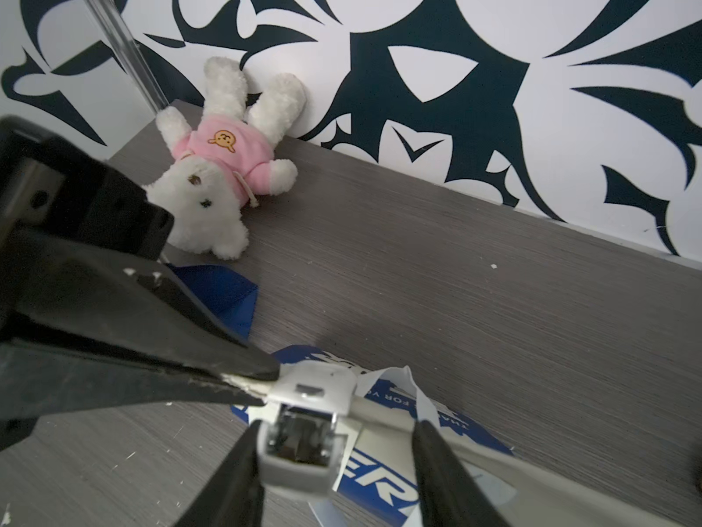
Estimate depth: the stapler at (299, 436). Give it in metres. The camera is 0.085 metres from the stapler at (299, 436).
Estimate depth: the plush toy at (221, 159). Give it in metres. The camera is 0.424 metres from the plush toy at (221, 159).
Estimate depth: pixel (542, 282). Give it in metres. The camera is 0.401 metres from pixel (542, 282).
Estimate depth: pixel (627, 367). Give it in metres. The camera is 0.343 metres from pixel (627, 367).
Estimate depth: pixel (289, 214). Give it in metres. The camera is 0.484 metres from pixel (289, 214).
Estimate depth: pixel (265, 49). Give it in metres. The camera is 0.475 metres from pixel (265, 49).
